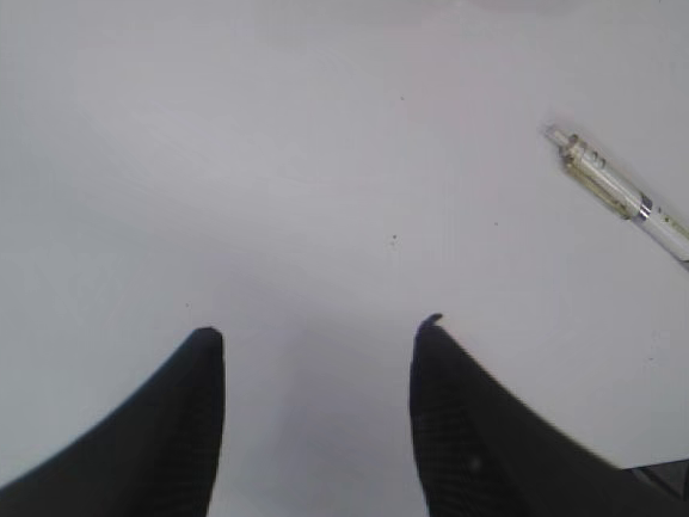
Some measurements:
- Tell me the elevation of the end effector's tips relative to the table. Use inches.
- Roughly 6 inches.
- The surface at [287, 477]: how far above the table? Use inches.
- Roughly 0 inches.
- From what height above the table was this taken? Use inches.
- Roughly 11 inches.
